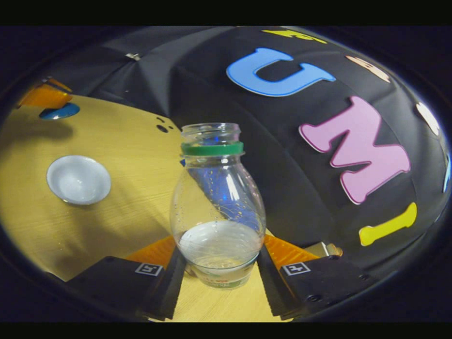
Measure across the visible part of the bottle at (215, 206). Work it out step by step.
Actual size ≈ 6.0 cm
Edge pixels: (171, 206), (263, 206)
Size in pixels = 263 − 171 = 92 px
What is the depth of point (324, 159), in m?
0.403
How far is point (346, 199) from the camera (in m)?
0.395
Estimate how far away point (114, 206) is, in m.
0.198
